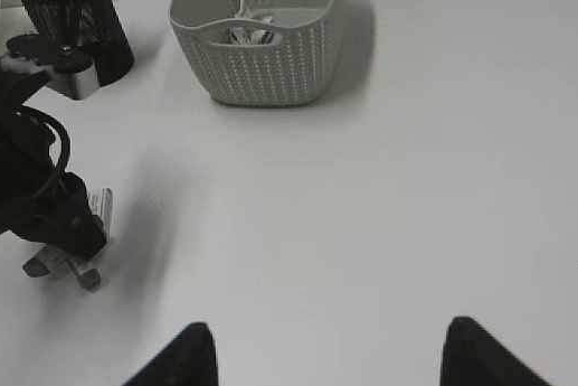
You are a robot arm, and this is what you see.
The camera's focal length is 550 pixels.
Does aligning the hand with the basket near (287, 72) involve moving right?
No.
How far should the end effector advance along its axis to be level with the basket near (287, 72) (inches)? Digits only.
16
